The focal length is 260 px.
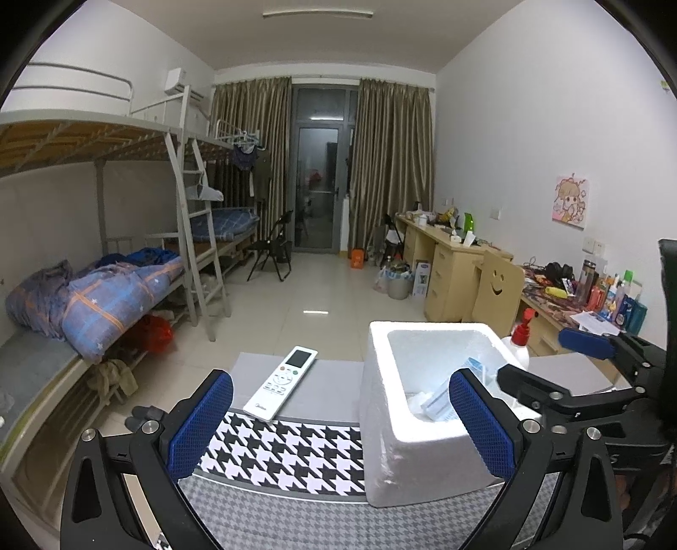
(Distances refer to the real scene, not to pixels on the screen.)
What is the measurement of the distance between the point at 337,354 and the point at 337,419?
1384 mm

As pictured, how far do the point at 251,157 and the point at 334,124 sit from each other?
1545 millimetres

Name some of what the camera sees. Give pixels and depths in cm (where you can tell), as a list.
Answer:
- floor tiles (315, 312): 224.2 cm
- ceiling strip lamp (317, 11)

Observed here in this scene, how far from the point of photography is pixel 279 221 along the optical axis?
257.5cm

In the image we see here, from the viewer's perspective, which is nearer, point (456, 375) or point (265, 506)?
point (456, 375)

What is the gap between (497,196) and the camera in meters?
1.871

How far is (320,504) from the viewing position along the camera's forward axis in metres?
0.233

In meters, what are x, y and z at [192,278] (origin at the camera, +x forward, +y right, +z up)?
(1.739, -1.115, 0.119)

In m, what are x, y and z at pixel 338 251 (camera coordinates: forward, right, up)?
(3.929, -0.023, 0.658)

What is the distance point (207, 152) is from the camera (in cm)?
231.1

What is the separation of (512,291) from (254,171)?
300.1cm

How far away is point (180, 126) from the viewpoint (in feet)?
4.084

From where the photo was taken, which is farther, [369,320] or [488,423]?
[369,320]

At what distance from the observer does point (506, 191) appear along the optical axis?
1.728 metres

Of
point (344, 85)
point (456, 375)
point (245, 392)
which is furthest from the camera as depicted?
point (344, 85)

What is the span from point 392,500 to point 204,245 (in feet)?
8.795

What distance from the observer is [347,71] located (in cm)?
272.7

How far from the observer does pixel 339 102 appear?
3068 millimetres
